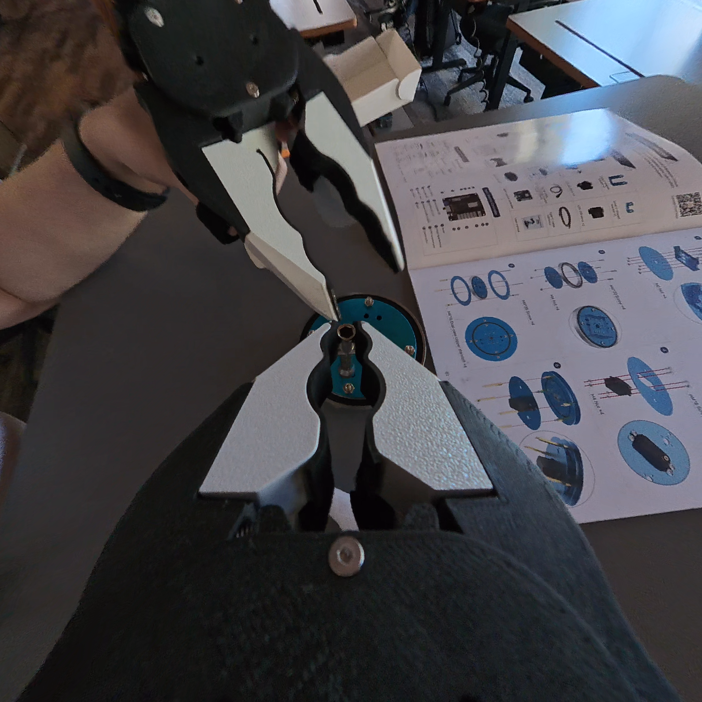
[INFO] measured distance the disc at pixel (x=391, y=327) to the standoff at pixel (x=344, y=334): 84 mm
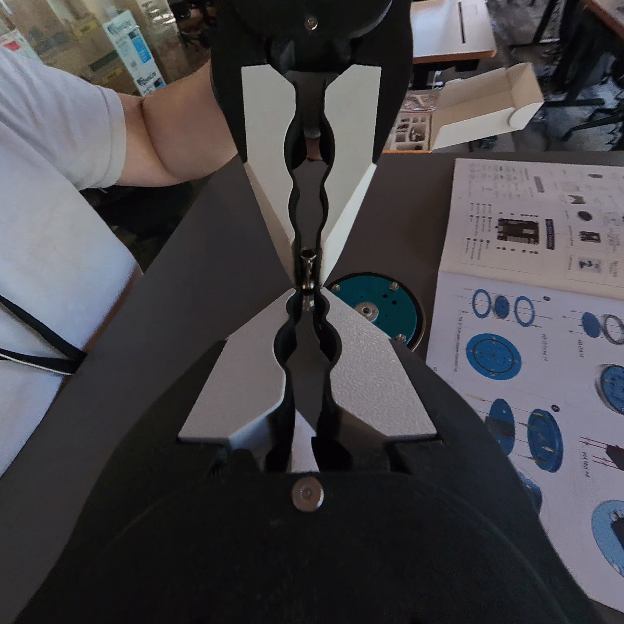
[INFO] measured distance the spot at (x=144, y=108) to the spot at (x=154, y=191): 1679 mm
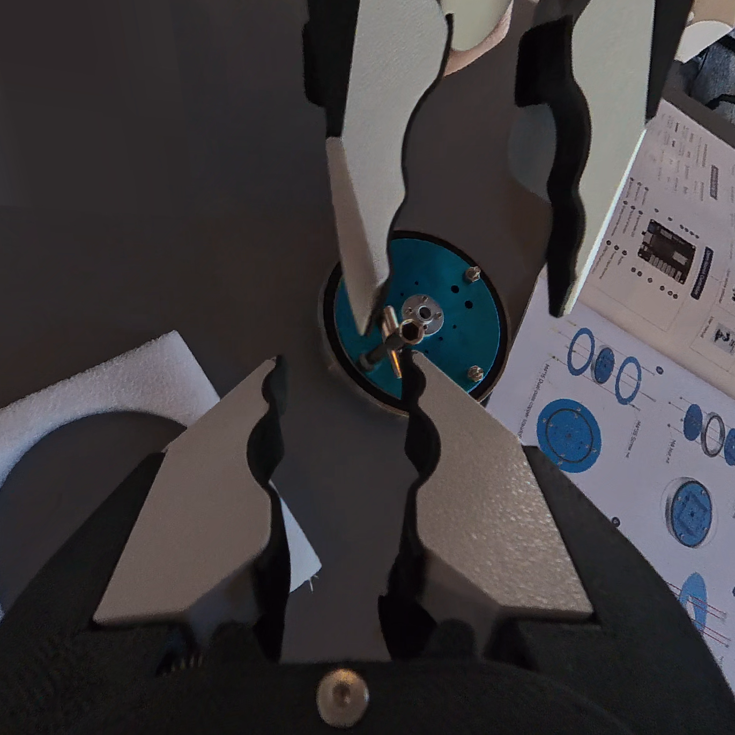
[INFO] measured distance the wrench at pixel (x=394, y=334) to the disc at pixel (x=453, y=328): 56 mm
